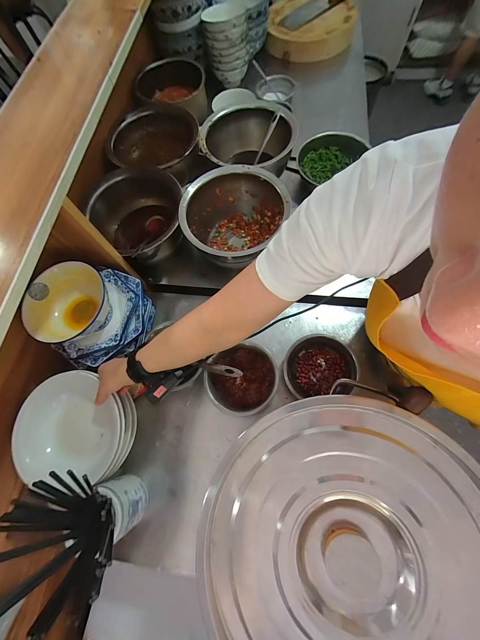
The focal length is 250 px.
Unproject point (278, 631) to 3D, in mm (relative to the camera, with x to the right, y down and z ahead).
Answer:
(45, 360, 293)

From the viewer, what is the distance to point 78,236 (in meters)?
0.52

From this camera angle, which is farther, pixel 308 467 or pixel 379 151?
pixel 308 467

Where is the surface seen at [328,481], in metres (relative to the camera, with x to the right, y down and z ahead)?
(0.112, 0.203, 0.318)

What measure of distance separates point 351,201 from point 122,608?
3.612ft

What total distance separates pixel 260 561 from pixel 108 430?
0.38m

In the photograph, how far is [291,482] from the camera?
328 mm

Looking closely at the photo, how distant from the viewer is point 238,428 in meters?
0.57

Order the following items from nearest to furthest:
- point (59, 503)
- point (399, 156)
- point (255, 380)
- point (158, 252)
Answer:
point (399, 156)
point (59, 503)
point (255, 380)
point (158, 252)

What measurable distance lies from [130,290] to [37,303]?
7.67 inches

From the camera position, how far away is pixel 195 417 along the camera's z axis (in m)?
0.60

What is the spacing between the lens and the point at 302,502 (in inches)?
12.62

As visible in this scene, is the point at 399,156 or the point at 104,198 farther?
the point at 104,198

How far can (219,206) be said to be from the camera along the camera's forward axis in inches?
28.66

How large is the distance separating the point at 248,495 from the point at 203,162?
896 millimetres

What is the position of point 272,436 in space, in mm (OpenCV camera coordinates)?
(44, 157, 342)

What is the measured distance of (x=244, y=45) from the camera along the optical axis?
0.96 meters

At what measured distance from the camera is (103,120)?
31.15 inches

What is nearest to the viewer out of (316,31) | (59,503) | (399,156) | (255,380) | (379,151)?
(399,156)

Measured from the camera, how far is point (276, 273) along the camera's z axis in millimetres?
279

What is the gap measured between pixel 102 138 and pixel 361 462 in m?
0.90

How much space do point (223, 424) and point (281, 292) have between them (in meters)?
0.41

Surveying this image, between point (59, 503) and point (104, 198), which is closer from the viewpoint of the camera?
point (59, 503)
